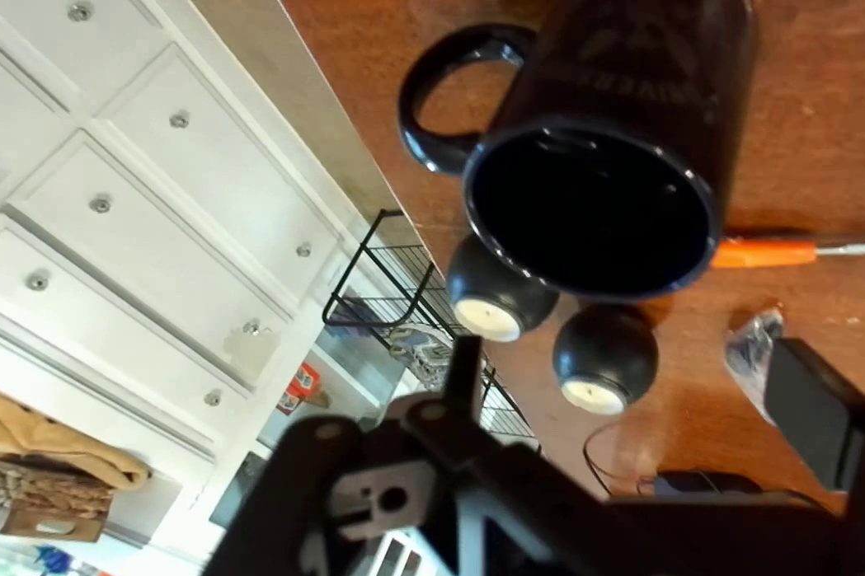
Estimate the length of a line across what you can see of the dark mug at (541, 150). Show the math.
True span: about 10.6 cm
Opposite edges: (409, 150), (736, 150)
Apparent span = 736 - 409 = 327 px
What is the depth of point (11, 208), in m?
1.07
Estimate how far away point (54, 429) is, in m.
1.18
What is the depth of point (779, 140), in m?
0.25
